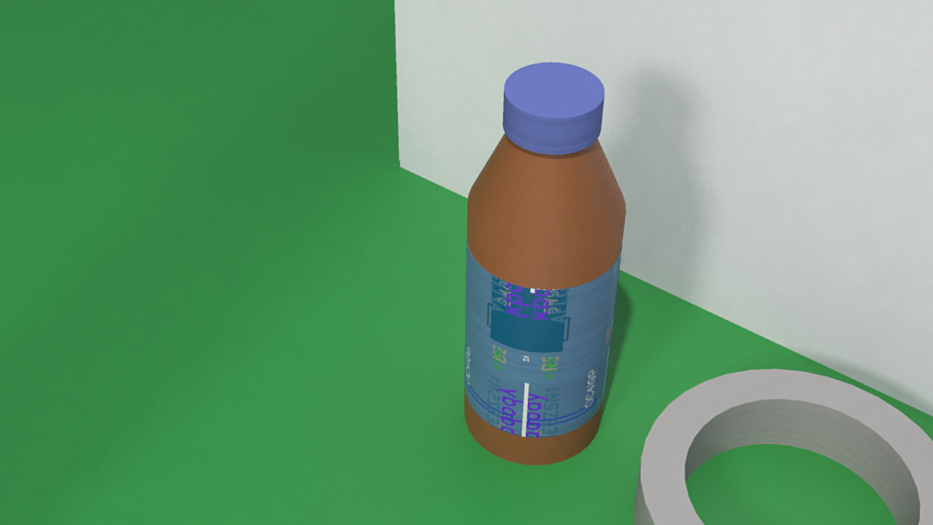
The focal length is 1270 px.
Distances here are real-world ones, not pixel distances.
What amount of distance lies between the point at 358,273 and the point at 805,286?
180 millimetres

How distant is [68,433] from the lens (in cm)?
46.0

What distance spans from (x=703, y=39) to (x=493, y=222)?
11.3 cm

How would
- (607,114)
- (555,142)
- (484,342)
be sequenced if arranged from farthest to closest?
1. (607,114)
2. (484,342)
3. (555,142)

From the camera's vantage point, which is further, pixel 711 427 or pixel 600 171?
pixel 711 427

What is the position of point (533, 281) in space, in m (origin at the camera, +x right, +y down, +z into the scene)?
(0.021, 0.006, 0.394)

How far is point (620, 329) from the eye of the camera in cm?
50.4

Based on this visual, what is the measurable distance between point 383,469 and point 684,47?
0.604 feet

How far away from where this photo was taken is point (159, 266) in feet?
1.737

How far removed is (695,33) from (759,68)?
0.026 meters

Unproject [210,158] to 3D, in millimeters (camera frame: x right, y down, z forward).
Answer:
(-119, -48, 586)

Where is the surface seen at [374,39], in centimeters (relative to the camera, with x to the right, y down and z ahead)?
(-4.9, -11.7, 66.6)

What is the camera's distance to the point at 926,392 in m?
0.467

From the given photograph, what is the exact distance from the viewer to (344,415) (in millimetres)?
468

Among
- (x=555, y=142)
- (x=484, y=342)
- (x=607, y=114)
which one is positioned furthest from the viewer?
(x=607, y=114)

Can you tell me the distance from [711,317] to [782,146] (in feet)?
0.296

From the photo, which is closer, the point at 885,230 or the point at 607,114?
the point at 885,230

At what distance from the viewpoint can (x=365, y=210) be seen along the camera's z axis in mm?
559

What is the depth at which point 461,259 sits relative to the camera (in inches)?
21.07

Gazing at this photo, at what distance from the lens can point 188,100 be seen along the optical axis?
0.622 meters

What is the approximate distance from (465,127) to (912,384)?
208 mm

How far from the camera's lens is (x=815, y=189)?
44.9 cm
